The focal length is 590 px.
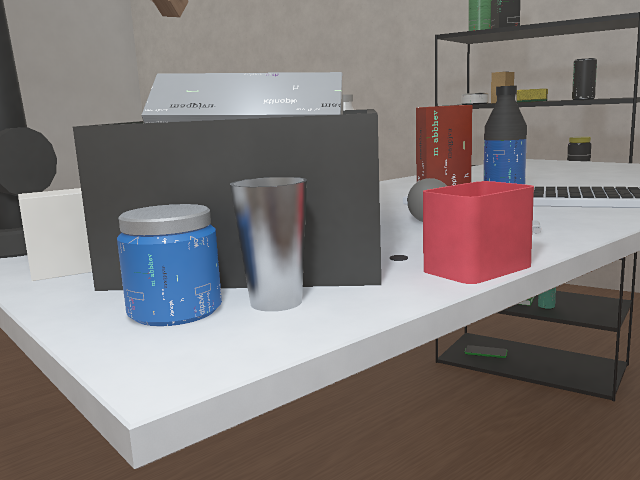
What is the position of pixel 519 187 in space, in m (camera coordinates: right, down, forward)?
(0.215, -0.056, 0.638)

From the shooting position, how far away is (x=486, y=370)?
2039 millimetres

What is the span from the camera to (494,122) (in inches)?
34.92

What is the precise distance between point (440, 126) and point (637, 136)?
7.040 feet

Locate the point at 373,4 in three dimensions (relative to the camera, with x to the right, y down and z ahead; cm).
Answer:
(29.1, -128.1, 323.0)

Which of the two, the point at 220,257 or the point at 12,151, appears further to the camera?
the point at 12,151

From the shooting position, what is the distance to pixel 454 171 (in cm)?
94.4

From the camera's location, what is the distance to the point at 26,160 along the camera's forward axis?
31.20 inches

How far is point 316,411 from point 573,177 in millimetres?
1026

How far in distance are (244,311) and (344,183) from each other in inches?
6.15

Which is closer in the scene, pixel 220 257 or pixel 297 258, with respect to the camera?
pixel 297 258

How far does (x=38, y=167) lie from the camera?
2.650ft

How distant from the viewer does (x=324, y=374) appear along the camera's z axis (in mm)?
447

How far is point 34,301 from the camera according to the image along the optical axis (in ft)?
1.960

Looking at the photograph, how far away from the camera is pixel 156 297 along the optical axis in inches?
19.67

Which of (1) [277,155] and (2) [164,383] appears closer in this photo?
(2) [164,383]

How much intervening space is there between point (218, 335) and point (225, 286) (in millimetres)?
131
